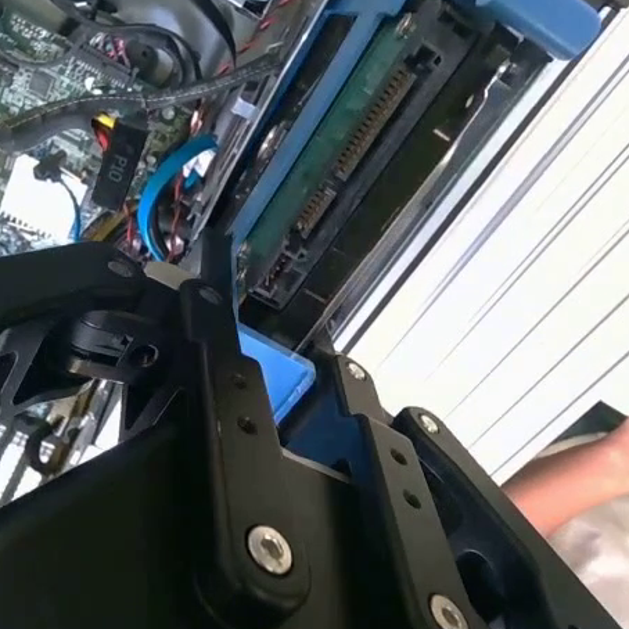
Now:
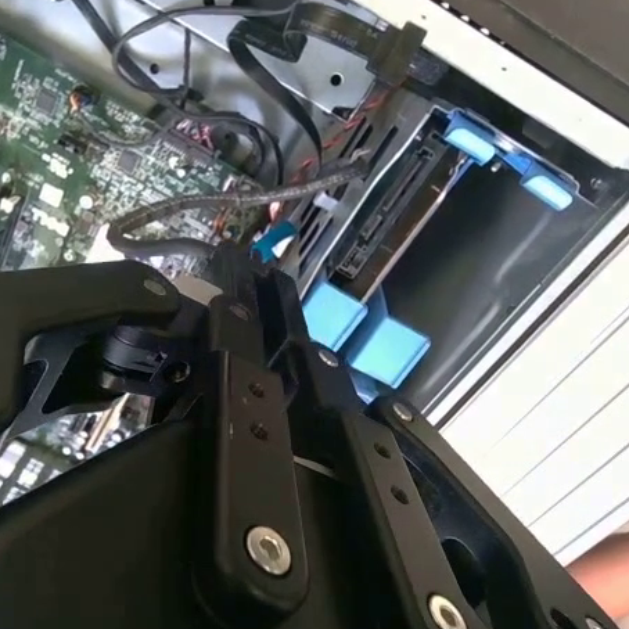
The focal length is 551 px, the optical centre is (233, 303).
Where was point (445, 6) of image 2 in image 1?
out of view
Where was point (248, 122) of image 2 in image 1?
[165, 32]
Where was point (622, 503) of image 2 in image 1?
[554, 418]
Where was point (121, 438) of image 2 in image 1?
hidden
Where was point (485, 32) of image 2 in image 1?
out of view
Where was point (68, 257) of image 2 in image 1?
out of view
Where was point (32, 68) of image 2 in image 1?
out of view
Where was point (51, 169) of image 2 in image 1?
out of view
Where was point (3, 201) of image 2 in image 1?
out of view
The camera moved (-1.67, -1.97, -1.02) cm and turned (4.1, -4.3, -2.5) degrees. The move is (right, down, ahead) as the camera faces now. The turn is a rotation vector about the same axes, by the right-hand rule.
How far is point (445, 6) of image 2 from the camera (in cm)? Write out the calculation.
Match in image 1: out of view, so can't triangulate
Estimated depth ≈ 15.3 cm
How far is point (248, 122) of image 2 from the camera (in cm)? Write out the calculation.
Match in image 1: (165, 32)
Lens distortion: small
Corrected for the turn = (165, 32) rotated by (-4.1, 4.3, 2.5) degrees = (219, 79)
Parallax in y = 79 - 122 = -43 px
Pixels from centre = 79 - 303 = -224 px
Depth = (focal length × move down - pixels from centre × move ahead) / parallax = (551 × (-1.97) - (-224) × (-1.02)) / (-43) = (-1085.47 - 228.48) / (-43) = -1313.95 / (-43) = 30.6 cm
